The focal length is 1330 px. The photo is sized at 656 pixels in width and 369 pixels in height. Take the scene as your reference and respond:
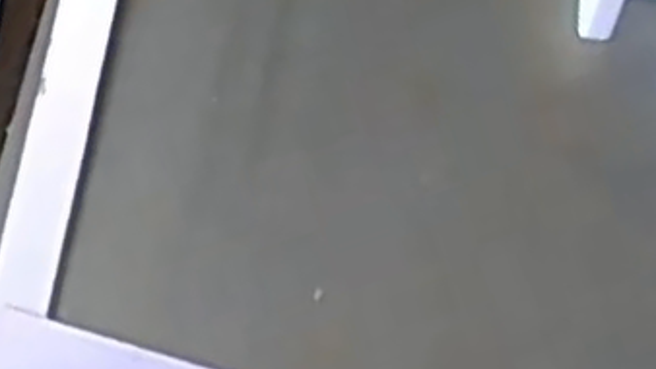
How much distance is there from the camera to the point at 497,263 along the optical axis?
610 millimetres

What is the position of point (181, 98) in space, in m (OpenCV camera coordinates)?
(-0.070, -0.041, 0.639)

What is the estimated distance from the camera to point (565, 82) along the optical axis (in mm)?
658

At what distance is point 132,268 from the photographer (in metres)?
0.600

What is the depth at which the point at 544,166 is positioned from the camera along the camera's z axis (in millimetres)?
635

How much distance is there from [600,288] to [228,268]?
0.170 meters

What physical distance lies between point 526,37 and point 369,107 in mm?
88

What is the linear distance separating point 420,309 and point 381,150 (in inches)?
3.31

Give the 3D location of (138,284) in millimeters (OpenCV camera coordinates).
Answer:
(-85, 45, 597)

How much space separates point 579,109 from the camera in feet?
2.138

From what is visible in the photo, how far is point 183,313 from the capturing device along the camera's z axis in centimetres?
59.2

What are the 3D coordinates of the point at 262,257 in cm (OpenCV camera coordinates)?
(-3.0, 3.3, 60.8)

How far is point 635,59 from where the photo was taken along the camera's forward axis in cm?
66.9

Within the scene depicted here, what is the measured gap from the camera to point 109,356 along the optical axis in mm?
580

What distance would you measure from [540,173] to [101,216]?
20.6cm

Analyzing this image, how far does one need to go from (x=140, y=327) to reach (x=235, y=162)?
0.307 ft

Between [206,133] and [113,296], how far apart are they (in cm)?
9.3

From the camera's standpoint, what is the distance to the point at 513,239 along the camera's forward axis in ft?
2.021
